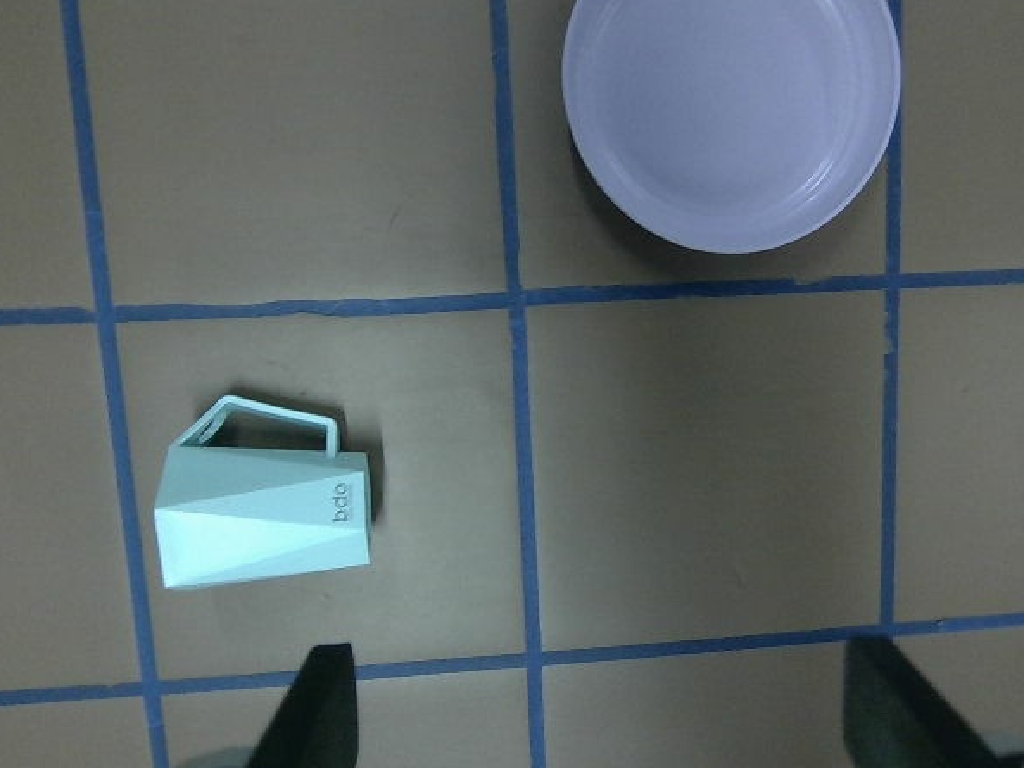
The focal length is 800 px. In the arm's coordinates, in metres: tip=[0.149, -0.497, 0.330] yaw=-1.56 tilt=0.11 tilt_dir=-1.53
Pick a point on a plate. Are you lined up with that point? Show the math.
Plate: pixel (733, 78)
Going straight down, the gripper lands at: (496, 403)
Gap right in the image ≈ 0.147 m
Gap up in the image ≈ 0.195 m
Image right, in the arm's axes = (cos(yaw), sin(yaw)) = (cos(-1.56), sin(-1.56)) = (0.011, -1.000)
Image up, in the arm's axes = (-sin(yaw), cos(yaw)) = (1.000, 0.011)
Move = gap right · image right + gap up · image up = 0.147 · (0.011, -1.000) + 0.195 · (1.000, 0.011) = (0.197, -0.145) m
Goal = tip + move = (0.149, -0.497) + (0.197, -0.145) = (0.346, -0.642) m
Distance to move = √(0.197² + (-0.145)²) = 0.245 m
Lined up (within 0.02 m)? 0.245 ≥ 0.02, so no
